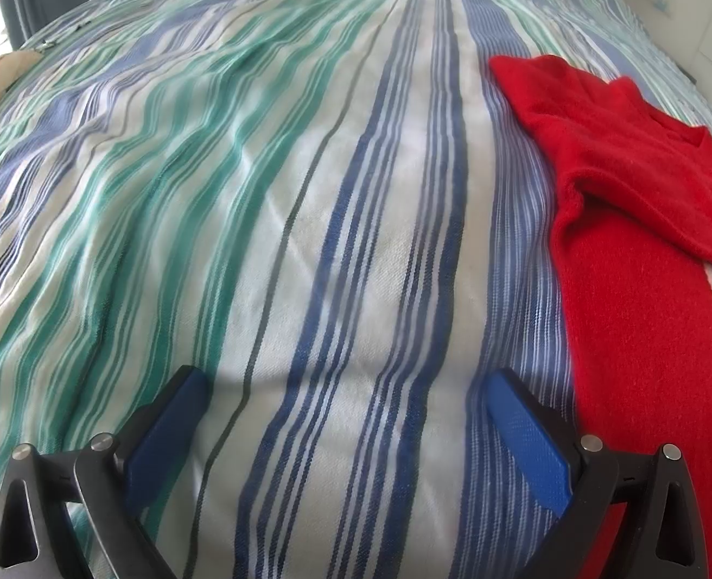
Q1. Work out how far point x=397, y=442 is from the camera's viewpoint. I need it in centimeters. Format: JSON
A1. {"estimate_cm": 7.9}

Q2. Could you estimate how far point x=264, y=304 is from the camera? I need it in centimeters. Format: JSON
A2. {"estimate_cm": 9.3}

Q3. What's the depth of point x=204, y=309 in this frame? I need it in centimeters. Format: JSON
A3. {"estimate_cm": 9.1}

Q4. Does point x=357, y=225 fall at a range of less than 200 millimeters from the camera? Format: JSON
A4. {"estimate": true}

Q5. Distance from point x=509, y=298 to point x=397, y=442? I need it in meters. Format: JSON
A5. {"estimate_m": 0.057}

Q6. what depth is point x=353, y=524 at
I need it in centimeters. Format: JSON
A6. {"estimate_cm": 6.8}

